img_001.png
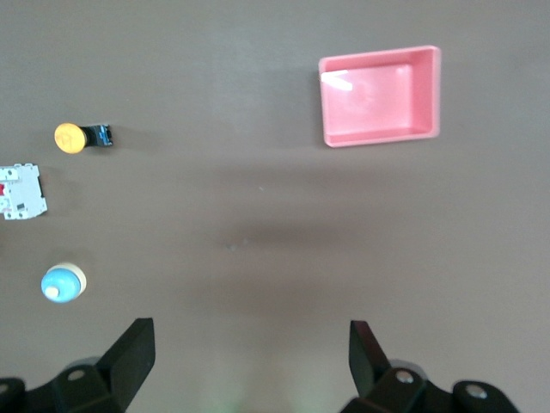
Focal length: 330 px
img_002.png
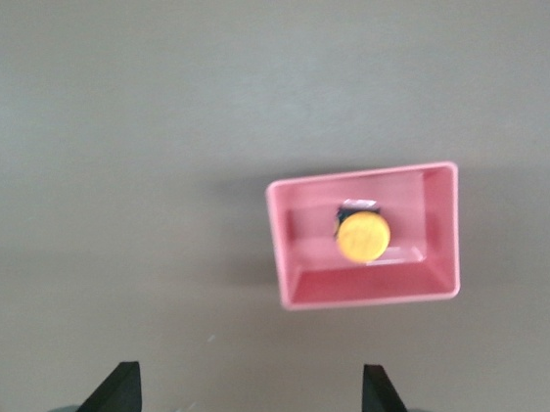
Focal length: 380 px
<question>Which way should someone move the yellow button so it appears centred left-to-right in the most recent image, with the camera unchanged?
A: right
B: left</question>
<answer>B: left</answer>
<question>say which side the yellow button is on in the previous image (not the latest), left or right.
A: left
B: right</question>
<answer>A: left</answer>
